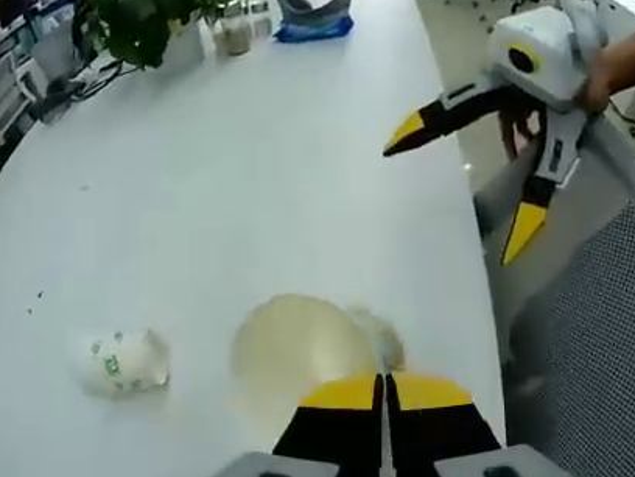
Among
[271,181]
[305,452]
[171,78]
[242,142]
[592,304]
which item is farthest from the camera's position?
[171,78]

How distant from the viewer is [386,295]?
304 mm

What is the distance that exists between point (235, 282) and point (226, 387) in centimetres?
10.7

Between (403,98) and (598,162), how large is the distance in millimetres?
329

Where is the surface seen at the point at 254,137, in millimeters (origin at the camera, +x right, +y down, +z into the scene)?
(-95, -143, 460)

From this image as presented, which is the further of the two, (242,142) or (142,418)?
(242,142)

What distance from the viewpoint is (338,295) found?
311 mm

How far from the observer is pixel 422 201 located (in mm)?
358

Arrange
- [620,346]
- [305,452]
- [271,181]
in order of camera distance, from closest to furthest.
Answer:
[305,452]
[620,346]
[271,181]

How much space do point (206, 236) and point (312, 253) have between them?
13.1cm

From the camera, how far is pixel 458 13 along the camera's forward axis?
2.622m

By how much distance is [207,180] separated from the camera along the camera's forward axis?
0.425m

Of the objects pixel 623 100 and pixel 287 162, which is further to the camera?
pixel 623 100

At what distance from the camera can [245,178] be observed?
41.6cm

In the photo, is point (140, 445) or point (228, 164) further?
point (228, 164)

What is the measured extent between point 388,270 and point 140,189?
1.216 ft

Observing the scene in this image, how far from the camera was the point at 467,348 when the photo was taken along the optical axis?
0.859 feet

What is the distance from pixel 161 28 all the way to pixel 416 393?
0.734 m

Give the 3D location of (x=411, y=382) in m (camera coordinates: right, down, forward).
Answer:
(0.029, 0.047, 0.096)

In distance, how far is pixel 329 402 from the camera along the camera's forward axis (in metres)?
0.090

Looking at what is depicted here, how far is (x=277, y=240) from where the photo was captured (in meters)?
0.355

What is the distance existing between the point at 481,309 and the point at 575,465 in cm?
18.3

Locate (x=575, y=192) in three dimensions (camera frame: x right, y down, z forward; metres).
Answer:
(0.234, -0.040, 0.232)
